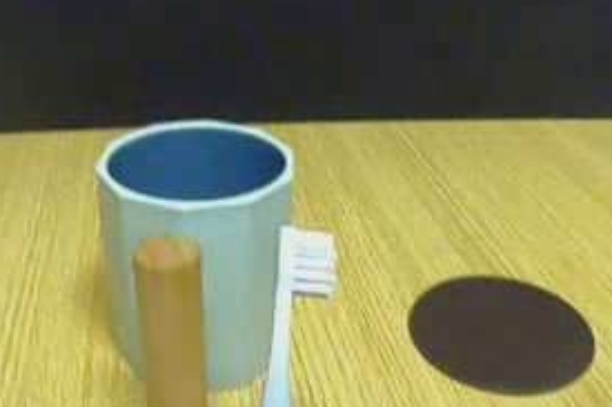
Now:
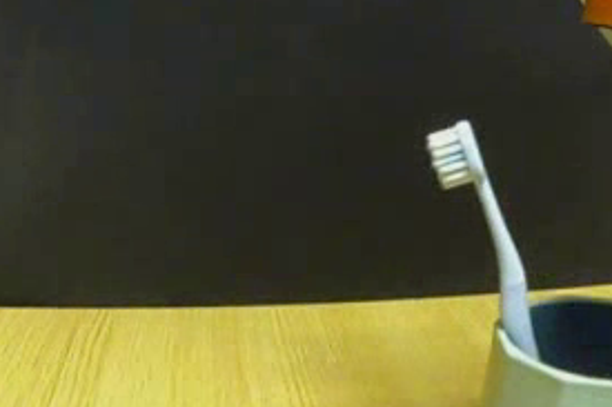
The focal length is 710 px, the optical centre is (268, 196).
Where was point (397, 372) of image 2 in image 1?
hidden
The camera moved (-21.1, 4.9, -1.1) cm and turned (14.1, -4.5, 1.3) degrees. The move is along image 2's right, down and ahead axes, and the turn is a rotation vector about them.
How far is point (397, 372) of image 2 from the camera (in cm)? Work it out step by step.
Same point in image 1: hidden, so can't triangulate
Estimated depth ~ 41.9 cm
